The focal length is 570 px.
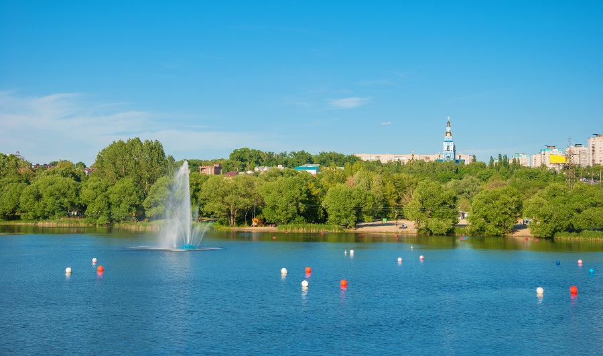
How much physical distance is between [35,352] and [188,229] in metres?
49.3

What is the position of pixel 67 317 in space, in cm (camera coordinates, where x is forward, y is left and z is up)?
(3391, 1392, -829)

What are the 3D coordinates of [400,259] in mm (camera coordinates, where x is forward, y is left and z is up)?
(61125, -10594, -8690)

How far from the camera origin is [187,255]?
63.3 meters

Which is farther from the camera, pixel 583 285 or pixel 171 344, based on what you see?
pixel 583 285

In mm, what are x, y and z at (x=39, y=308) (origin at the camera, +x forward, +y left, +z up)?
(35906, 16475, -8227)

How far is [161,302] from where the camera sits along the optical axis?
3844 cm

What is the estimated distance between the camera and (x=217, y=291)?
42.4m

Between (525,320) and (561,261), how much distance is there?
99.7ft

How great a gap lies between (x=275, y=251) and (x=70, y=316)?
125ft

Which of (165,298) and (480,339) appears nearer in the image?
(480,339)

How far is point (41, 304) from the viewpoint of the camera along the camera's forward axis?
37031mm

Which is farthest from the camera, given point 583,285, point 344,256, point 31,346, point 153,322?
point 344,256

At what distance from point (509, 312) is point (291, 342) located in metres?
15.9

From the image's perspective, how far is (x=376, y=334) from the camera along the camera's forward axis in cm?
3131

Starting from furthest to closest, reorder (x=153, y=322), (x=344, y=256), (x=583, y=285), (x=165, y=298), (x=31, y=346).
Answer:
(x=344, y=256), (x=583, y=285), (x=165, y=298), (x=153, y=322), (x=31, y=346)

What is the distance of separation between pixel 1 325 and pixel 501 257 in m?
52.3

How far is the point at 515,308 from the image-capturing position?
126 feet

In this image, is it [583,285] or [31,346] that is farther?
[583,285]

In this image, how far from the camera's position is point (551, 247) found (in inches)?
3083

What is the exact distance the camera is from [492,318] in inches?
1403

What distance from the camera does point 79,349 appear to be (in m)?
27.9

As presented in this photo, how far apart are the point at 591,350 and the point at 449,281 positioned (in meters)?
19.3
